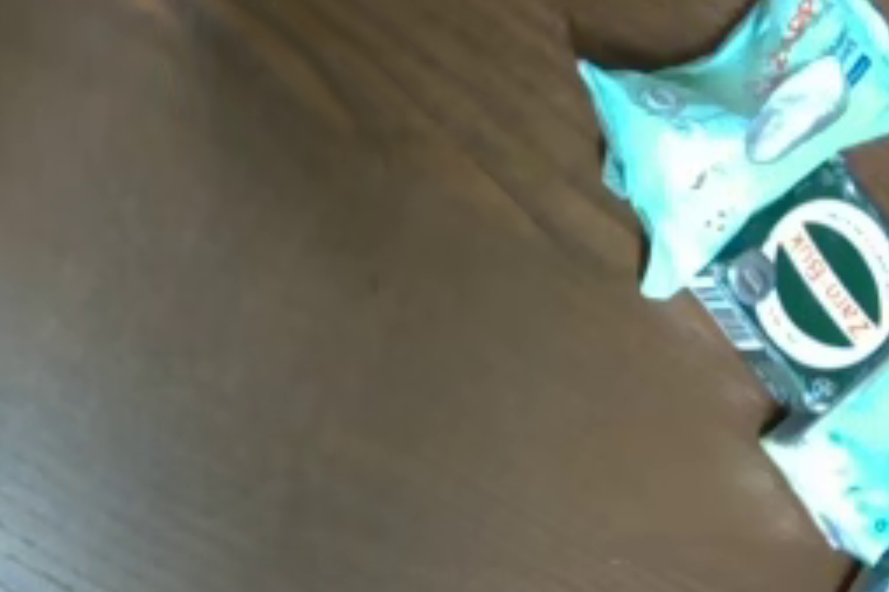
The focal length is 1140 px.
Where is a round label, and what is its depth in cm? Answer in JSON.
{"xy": [841, 285], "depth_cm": 37.6}
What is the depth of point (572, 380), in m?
0.380
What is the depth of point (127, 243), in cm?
34.6
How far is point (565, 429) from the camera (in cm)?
37.9
